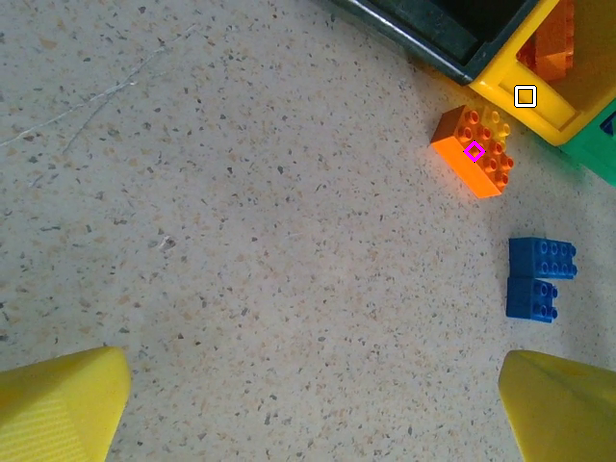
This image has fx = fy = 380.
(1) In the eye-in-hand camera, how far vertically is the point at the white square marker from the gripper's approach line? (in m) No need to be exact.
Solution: up 0.04
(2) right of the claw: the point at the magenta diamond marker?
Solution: yes
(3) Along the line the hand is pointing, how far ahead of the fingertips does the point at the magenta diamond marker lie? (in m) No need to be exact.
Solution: 0.19
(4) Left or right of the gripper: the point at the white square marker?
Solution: right
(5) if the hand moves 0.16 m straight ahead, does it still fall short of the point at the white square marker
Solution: yes
